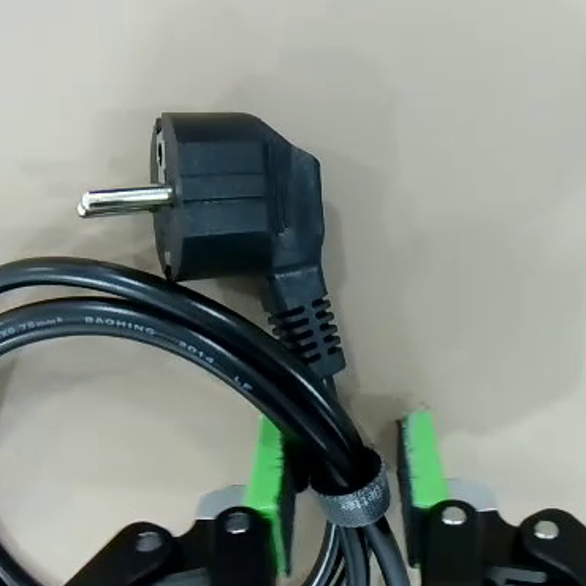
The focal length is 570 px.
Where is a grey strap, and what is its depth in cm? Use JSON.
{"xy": [355, 494], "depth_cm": 12.9}
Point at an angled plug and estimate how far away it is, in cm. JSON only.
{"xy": [217, 205], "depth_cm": 11.2}
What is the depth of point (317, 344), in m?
0.13
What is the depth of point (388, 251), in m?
0.15
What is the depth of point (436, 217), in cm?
14.7
